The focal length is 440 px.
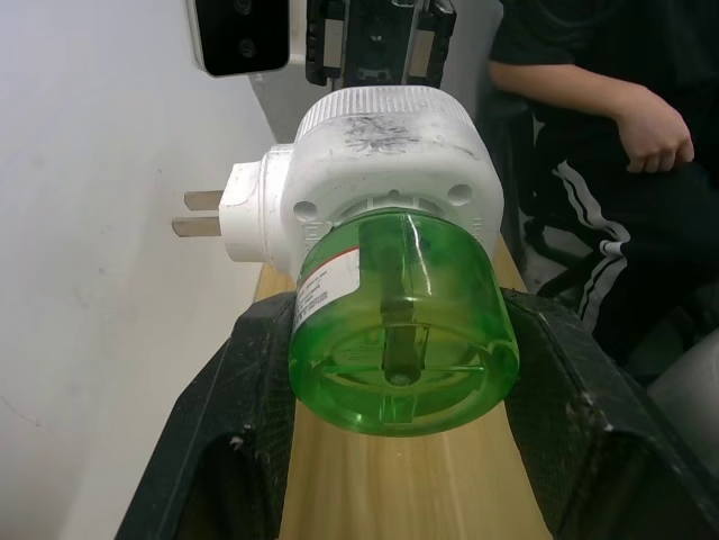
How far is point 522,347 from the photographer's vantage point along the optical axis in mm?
79

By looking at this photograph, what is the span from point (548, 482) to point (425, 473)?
0.273 metres

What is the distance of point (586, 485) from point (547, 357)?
0.018 metres

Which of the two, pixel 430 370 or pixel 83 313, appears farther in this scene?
pixel 83 313

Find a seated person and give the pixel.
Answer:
(612, 114)

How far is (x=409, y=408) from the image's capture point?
0.086 metres

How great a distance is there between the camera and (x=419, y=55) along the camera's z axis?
16.3 cm

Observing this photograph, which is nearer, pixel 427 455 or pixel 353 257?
pixel 353 257

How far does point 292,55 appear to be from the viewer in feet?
0.608

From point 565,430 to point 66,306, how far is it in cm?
28.1

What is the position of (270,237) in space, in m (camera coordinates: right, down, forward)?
(-0.022, -0.008, 0.109)

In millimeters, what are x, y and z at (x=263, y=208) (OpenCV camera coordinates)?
(-24, -15, 111)

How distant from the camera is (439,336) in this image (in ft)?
0.238

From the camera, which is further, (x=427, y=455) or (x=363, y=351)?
(x=427, y=455)

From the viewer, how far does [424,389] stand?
0.082 metres

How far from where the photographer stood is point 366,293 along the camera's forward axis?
0.073 metres

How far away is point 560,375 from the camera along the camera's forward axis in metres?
0.065

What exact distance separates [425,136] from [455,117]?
0.015 metres
